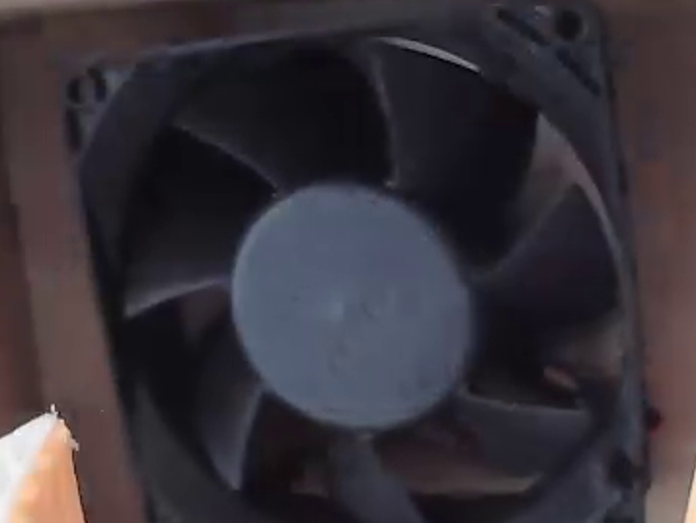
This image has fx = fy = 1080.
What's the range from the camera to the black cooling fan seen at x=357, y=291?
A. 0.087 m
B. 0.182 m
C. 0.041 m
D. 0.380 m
B.

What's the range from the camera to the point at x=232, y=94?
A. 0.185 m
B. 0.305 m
A.

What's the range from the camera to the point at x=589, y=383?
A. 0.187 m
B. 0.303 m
A.

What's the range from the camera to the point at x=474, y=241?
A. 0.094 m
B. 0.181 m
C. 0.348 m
B.

